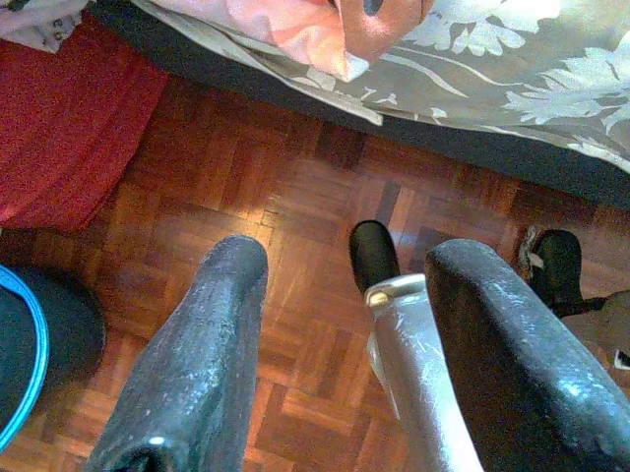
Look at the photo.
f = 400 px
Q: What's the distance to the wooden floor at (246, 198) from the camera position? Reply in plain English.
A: The camera is 67.7 cm from the wooden floor at (246, 198).
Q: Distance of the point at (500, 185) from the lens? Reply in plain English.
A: Estimated at 64.5 cm.
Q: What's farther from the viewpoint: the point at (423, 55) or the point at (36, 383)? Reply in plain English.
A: The point at (36, 383) is more distant.
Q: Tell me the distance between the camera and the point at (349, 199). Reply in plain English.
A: It's roughly 66.4 cm from the lens.
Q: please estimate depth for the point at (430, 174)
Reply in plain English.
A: Depth: 65.2 cm.
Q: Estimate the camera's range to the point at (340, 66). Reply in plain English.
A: Somewhere near 25.3 cm.
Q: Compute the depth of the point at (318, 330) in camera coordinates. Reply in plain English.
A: 68.0 cm from the camera.
